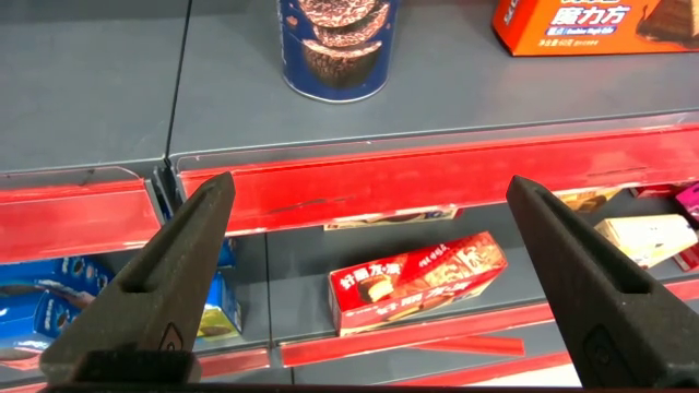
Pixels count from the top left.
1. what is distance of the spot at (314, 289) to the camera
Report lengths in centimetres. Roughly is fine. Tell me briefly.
55 cm from the camera.
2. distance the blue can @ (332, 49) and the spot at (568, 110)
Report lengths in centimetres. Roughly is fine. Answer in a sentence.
They're about 15 cm apart.
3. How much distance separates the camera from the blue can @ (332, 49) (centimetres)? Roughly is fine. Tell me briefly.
Around 19 cm.
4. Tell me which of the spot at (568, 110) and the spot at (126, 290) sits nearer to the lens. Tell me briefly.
The spot at (126, 290), I think.
